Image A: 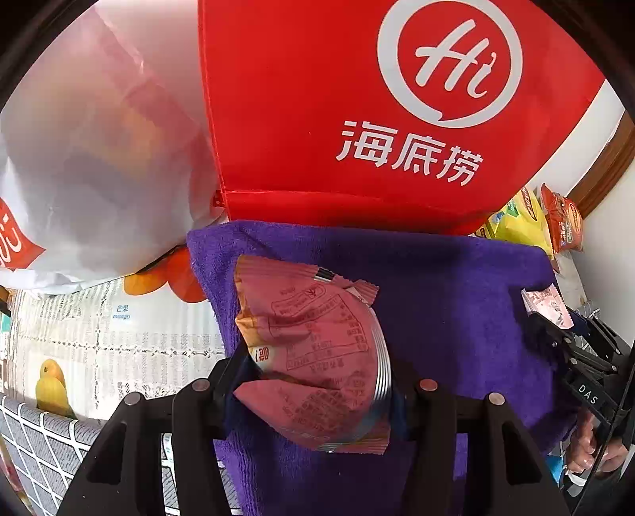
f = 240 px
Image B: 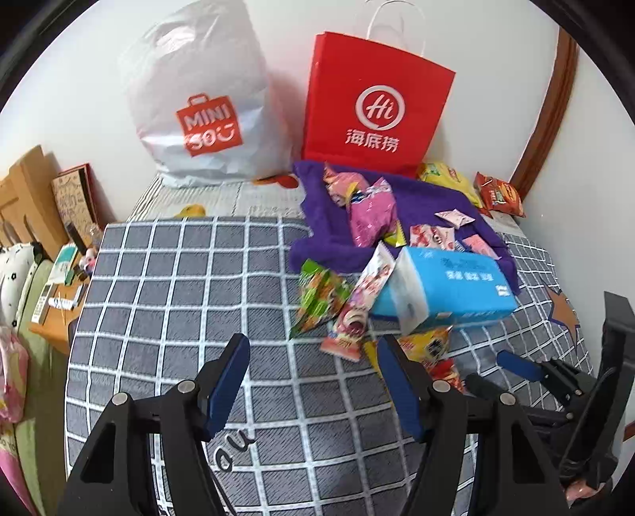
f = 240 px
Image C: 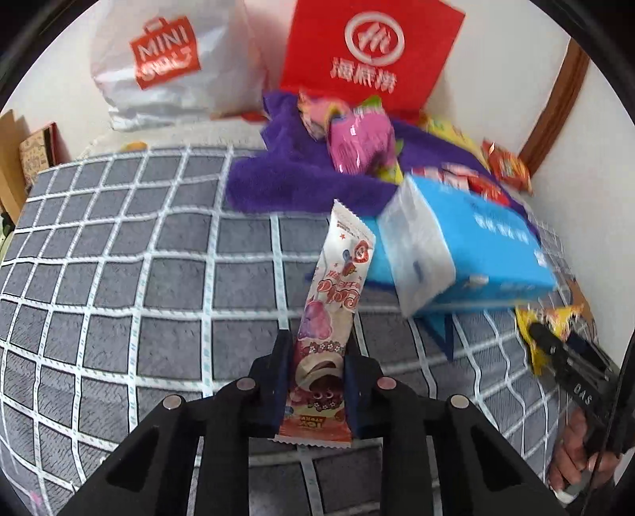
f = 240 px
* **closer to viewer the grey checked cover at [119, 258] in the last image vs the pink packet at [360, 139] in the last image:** The grey checked cover
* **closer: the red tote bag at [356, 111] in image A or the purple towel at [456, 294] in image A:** The red tote bag
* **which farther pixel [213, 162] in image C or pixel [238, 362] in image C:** Pixel [213, 162] in image C
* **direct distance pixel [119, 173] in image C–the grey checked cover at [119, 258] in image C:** 103 millimetres
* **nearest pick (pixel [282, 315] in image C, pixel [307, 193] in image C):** Pixel [282, 315] in image C
